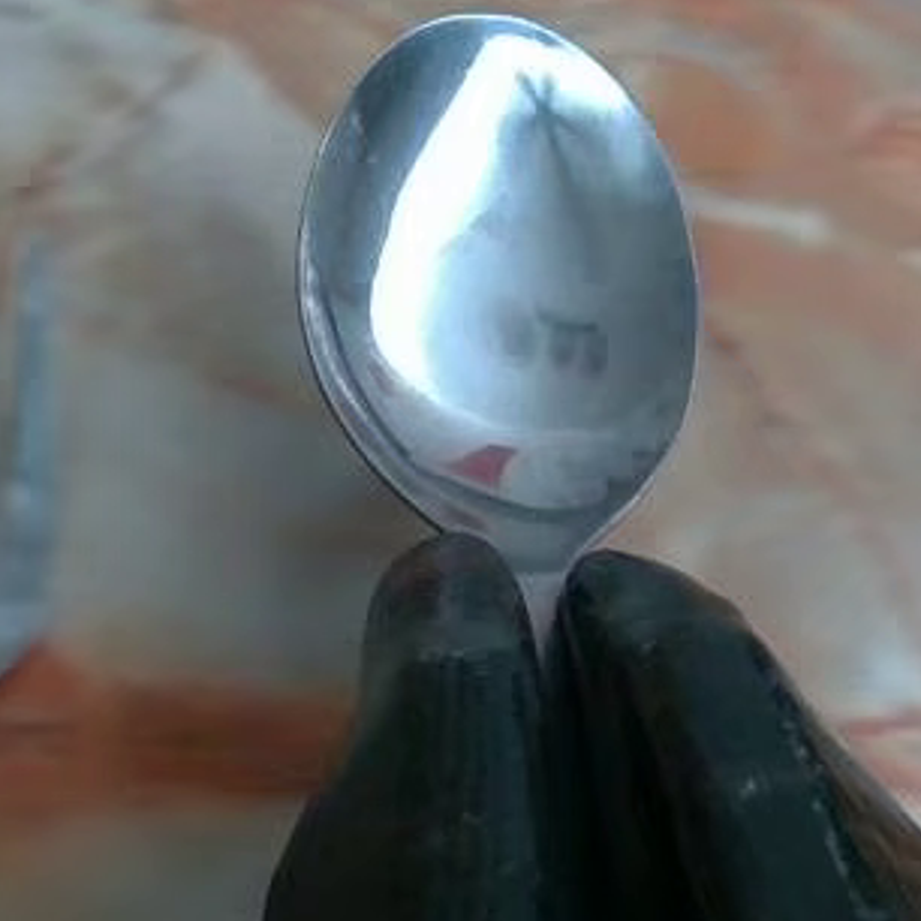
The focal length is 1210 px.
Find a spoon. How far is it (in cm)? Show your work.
Pixel: (498, 269)
Endpoints: (341, 114), (667, 452)
Size in pixels = sqrt((667 - 341)^2 + (452 - 114)^2) = 470 px
Actual size ≈ 4.9 cm
Depth = focal length * actual size / size in pixels = 1210 * 4.9 / 470 = 12.6 cm
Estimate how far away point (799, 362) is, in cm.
15.0
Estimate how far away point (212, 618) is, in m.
0.119
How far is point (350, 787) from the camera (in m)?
0.071
